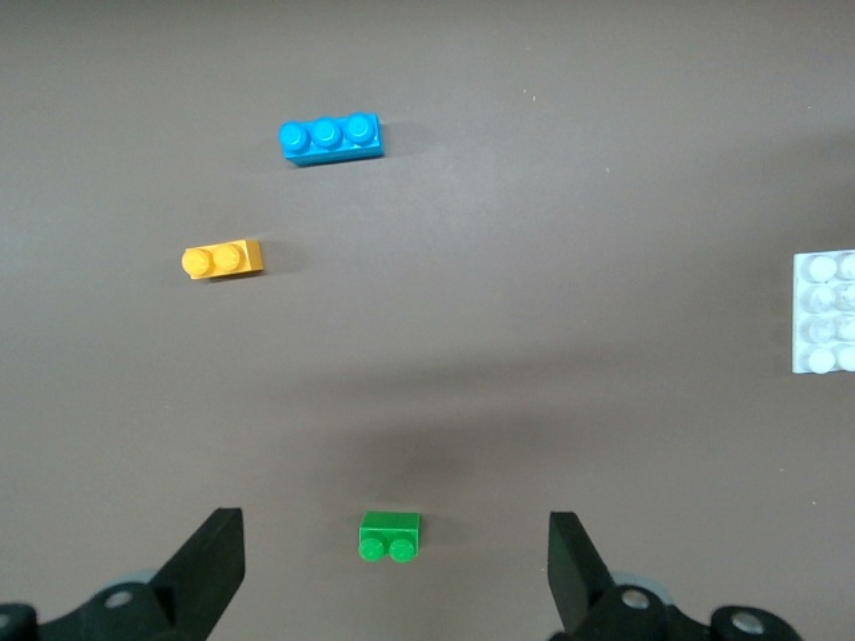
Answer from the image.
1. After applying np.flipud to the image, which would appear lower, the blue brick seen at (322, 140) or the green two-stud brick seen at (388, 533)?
The blue brick.
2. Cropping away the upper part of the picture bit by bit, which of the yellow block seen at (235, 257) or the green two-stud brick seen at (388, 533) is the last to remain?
The green two-stud brick.
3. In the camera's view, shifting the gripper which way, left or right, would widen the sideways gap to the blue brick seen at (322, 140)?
Right.
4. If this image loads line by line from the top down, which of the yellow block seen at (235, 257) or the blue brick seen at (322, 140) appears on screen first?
The blue brick.
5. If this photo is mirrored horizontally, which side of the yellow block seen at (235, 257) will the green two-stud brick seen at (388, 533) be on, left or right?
Left.
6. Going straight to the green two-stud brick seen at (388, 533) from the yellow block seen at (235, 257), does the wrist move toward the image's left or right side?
Right.
